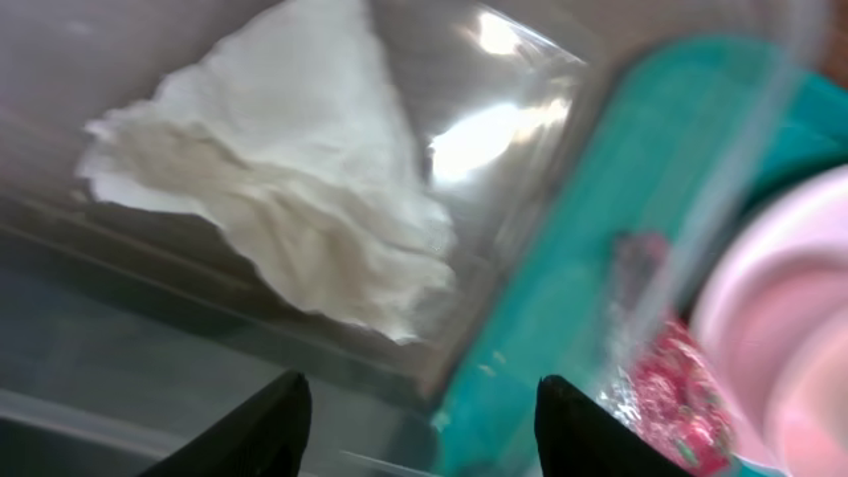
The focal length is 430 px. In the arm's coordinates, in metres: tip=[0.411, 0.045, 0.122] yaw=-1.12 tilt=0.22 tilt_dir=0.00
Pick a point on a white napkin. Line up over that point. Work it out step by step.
White napkin: at (266, 145)
Where the gripper would land: (401, 260)
Error right in the picture: about -0.050 m
Error up in the picture: about 0.050 m
Picture right, in the arm's axes = (cos(yaw), sin(yaw)) = (cos(-1.12), sin(-1.12)) = (0.436, -0.900)
Picture up, in the arm's axes = (-sin(yaw), cos(yaw)) = (0.900, 0.436)
Move = error right * picture right + error up * picture up = -0.050 * (0.436, -0.900) + 0.050 * (0.900, 0.436) = (0.023, 0.067) m
New position = tip + move = (0.411, 0.045) + (0.023, 0.067) = (0.434, 0.112) m
Length of the move = sqrt(0.023^2 + 0.067^2) = 0.071 m
Lined up to begin with (within 0.02 m)? 0.071 >= 0.02, so no
